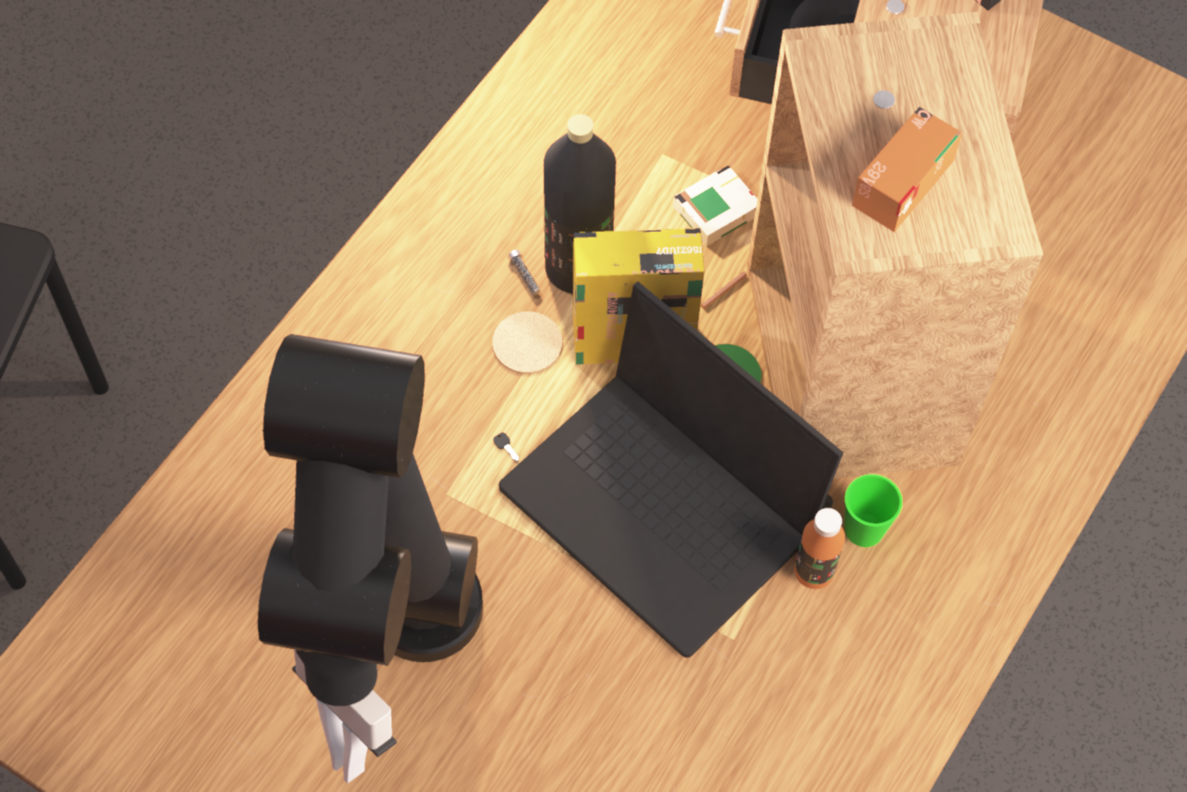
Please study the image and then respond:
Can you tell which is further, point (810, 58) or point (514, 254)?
point (514, 254)

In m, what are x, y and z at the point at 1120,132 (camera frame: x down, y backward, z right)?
(-0.358, -2.725, 0.716)

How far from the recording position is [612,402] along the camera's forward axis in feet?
8.218

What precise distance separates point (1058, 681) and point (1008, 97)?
120.9 centimetres

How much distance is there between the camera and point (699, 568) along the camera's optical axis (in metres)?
2.400

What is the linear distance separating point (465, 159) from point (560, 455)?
0.466 m

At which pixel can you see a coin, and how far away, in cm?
(884,99), 213.9 cm

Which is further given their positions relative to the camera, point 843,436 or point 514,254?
point 514,254

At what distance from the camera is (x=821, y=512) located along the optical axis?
90.23 inches

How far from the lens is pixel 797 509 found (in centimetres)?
239.4

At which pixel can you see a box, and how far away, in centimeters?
(617, 275), 235.8 centimeters

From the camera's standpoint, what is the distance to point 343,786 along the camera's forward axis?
7.487 ft

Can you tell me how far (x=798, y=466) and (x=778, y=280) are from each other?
344 mm

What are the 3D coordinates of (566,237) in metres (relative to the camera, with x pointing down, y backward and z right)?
(-0.195, -2.478, -0.034)

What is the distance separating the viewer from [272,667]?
7.705 feet

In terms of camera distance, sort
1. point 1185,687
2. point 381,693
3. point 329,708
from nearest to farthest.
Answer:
1. point 329,708
2. point 381,693
3. point 1185,687

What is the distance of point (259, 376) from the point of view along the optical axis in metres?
2.529

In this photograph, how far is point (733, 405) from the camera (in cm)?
235.9

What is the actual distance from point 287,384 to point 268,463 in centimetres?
84.7
